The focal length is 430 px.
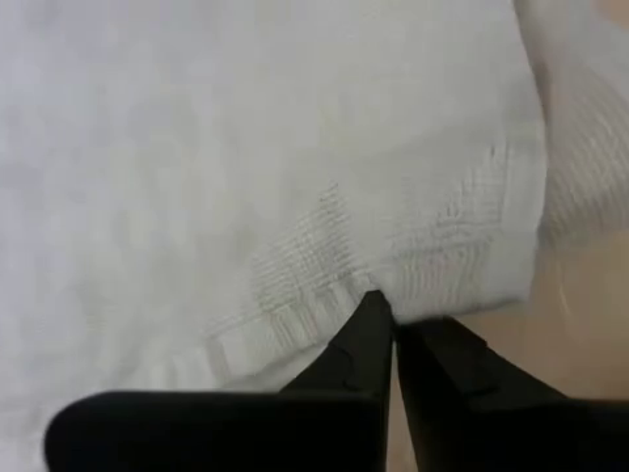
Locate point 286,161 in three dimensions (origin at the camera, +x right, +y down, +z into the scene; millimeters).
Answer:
(-10, -26, 150)

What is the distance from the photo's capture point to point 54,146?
0.184m

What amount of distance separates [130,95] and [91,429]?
0.541 ft

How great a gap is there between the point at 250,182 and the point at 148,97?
0.058 metres

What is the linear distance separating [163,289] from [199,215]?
0.105ft

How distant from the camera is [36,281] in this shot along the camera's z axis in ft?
0.597

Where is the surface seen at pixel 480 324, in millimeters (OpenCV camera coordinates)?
(55, 29, 136)

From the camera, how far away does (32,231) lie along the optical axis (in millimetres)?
185

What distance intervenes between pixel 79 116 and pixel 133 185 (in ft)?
0.132

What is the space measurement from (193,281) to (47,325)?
2.68 inches

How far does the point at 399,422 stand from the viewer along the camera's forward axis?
0.142 metres

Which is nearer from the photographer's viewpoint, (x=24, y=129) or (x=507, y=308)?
(x=507, y=308)

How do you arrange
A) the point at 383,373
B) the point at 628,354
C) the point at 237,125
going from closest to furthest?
the point at 383,373
the point at 628,354
the point at 237,125

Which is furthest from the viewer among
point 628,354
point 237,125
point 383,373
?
point 237,125

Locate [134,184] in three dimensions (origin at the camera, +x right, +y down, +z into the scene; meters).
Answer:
(-0.071, -0.020, 0.172)

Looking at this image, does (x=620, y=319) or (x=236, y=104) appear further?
(x=236, y=104)

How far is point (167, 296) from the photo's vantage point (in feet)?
0.543

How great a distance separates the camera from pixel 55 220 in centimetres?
18.2

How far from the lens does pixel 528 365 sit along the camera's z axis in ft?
0.424

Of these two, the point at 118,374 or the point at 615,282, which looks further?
the point at 118,374

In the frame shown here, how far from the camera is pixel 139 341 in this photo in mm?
168

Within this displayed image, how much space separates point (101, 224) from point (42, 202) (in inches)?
1.25

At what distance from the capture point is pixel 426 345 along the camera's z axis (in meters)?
0.073
